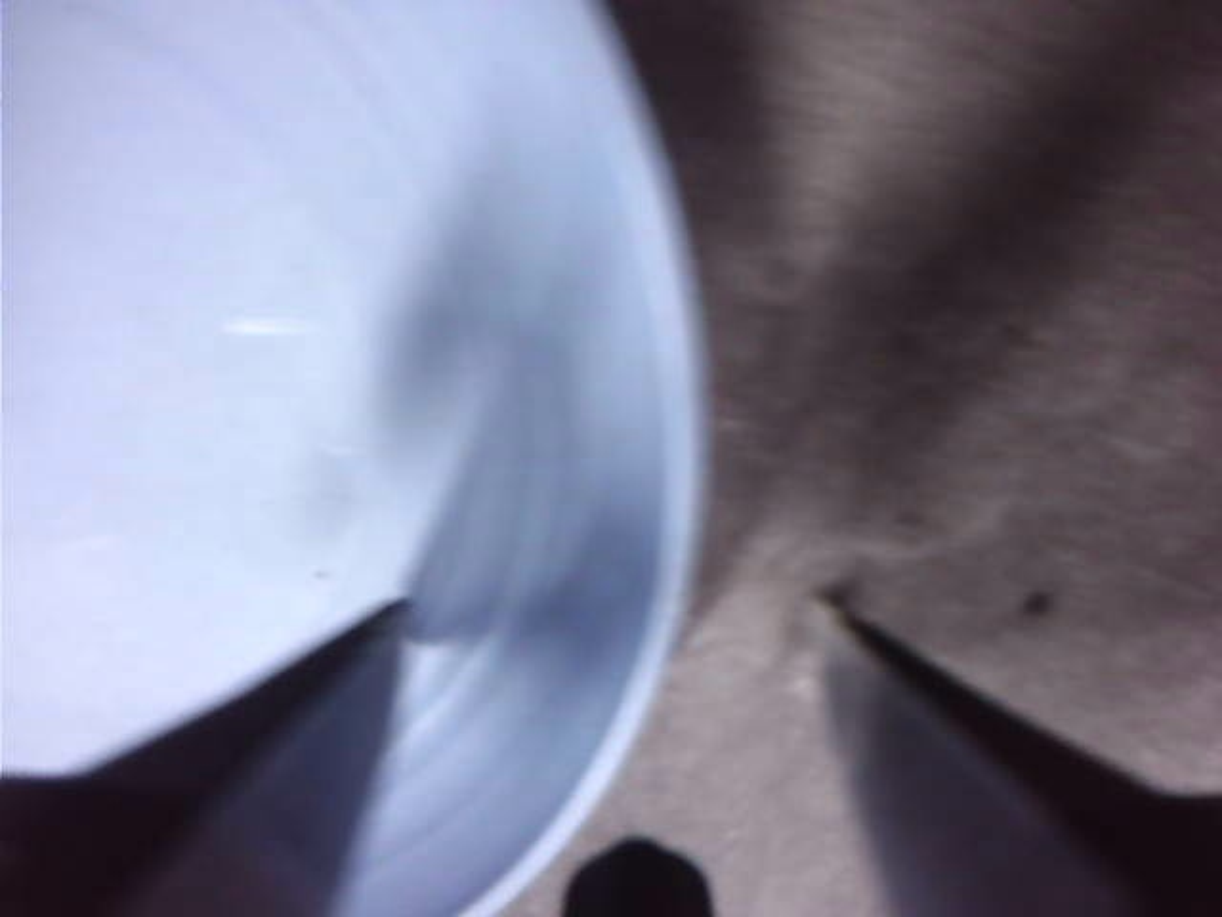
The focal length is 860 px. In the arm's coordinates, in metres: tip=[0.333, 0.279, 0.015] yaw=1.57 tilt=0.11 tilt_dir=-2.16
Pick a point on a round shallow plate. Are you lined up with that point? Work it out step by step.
Round shallow plate: at (350, 348)
Where the gripper would land: (625, 622)
Offset right in the picture ≈ -0.041 m
Offset up in the picture ≈ 0.041 m
Picture right, in the arm's axes = (cos(yaw), sin(yaw)) = (cos(1.57), sin(1.57)) = (0.001, 1.000)
Picture up, in the arm's axes = (-sin(yaw), cos(yaw)) = (-1.000, 0.001)
Move = offset right · picture right + offset up · picture up = -0.041 · (0.001, 1.000) + 0.041 · (-1.000, 0.001) = (-0.041, -0.041) m
Target = tip + move = (0.333, 0.279) + (-0.041, -0.041) = (0.292, 0.238) m
Length of the move = √((-0.041)² + (-0.041)²) = 0.058 m
Lined up (within 0.02 m)? 0.058 ≥ 0.02, so no
